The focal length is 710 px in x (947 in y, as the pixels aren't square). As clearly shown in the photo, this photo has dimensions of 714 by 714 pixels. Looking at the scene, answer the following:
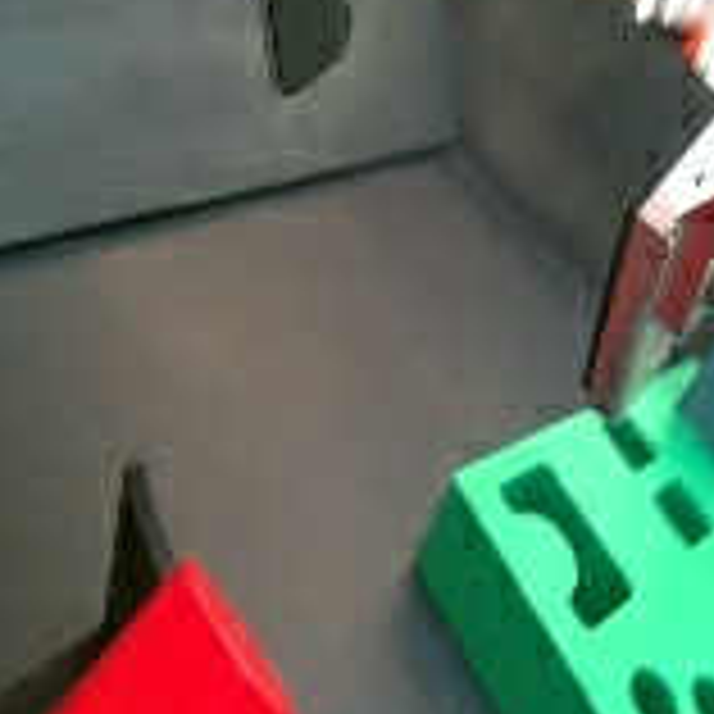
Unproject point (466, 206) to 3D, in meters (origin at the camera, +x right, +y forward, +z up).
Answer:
(0.089, 0.572, 0.092)

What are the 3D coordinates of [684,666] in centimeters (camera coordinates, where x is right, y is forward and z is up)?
(14.1, 29.7, -10.0)

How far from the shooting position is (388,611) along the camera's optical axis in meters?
0.33

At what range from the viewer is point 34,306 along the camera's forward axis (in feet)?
1.19

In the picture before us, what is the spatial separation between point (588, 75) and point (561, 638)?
1.260 ft

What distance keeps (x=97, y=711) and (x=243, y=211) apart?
1.040 feet

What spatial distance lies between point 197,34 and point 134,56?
0.05m

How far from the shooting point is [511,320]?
0.50 metres

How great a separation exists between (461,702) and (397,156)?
356 millimetres

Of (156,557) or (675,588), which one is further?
(675,588)

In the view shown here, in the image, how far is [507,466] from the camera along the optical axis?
0.33m

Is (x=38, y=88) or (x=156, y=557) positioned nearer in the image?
(x=156, y=557)

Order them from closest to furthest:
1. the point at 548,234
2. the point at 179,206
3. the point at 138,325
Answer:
the point at 138,325, the point at 179,206, the point at 548,234

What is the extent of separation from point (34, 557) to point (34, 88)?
19.3 centimetres

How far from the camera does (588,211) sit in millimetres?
557

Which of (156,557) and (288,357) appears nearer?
(156,557)

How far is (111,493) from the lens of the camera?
1.039ft

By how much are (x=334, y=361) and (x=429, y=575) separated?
11.6 cm

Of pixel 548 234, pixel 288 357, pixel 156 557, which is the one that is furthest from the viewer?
pixel 548 234

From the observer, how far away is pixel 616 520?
337mm

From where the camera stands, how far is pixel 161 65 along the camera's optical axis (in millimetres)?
433

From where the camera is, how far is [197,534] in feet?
1.05

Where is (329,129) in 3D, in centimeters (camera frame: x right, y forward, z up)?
(-1.9, 52.2, 12.5)
